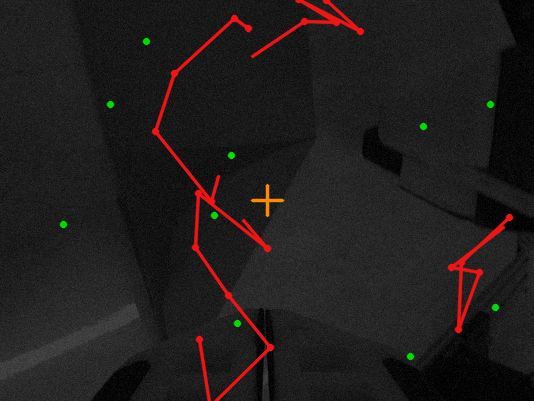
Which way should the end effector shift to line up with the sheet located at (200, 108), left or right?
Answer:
Left.
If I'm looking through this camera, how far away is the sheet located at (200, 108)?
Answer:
Approx. 14.2 cm.
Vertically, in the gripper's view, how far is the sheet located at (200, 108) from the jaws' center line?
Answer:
4.6 cm up.
